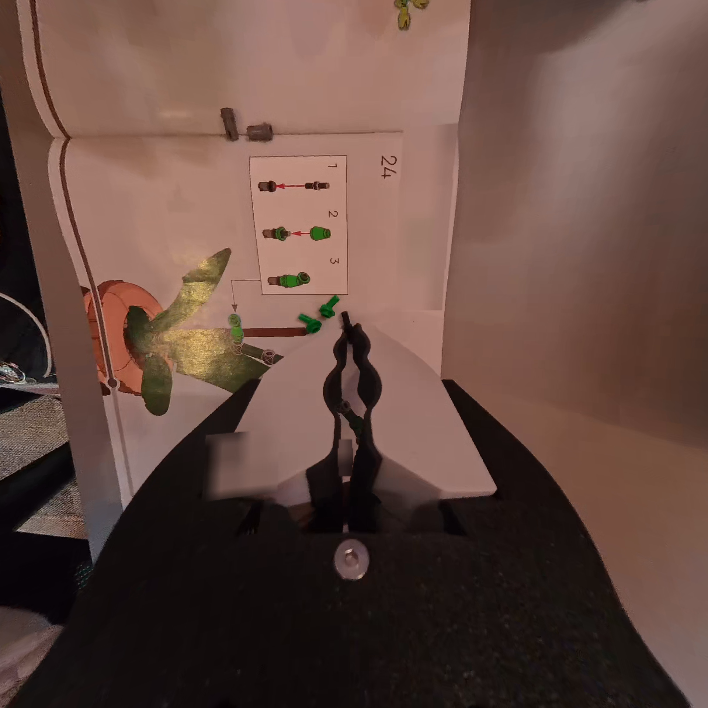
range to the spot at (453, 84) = 122 millimetres.
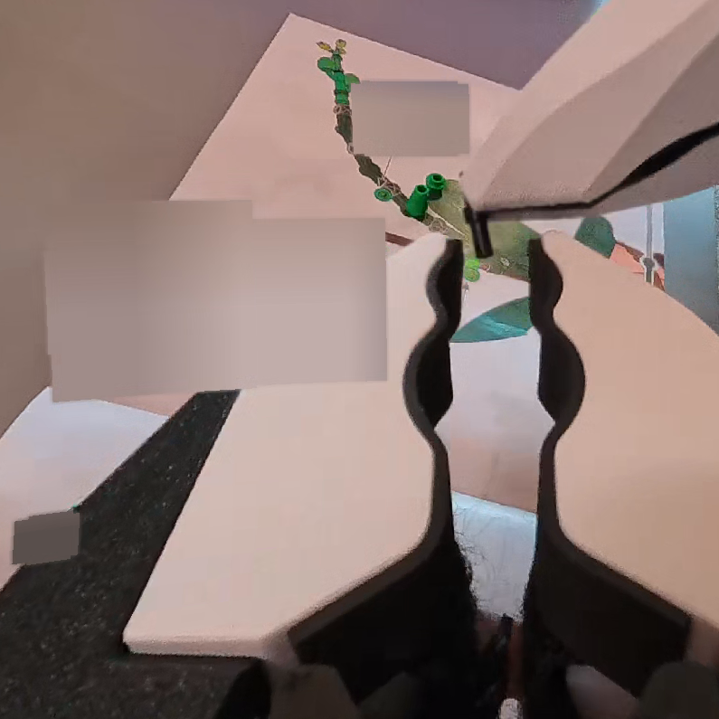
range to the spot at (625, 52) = 96 millimetres.
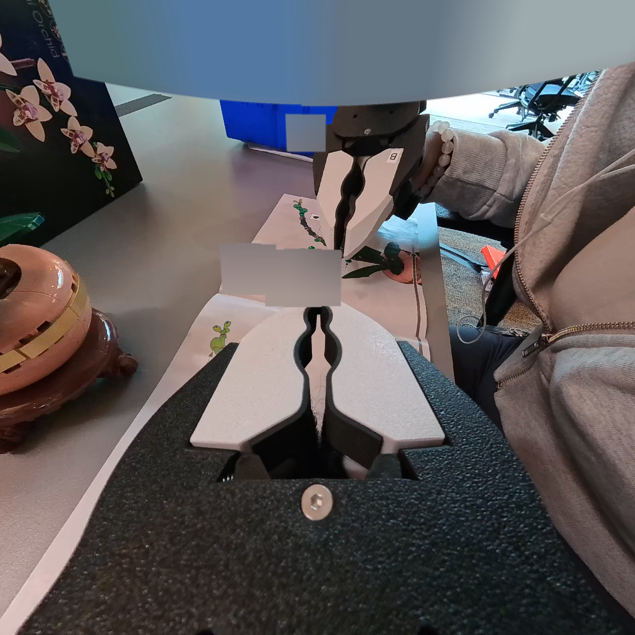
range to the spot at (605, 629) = 39 millimetres.
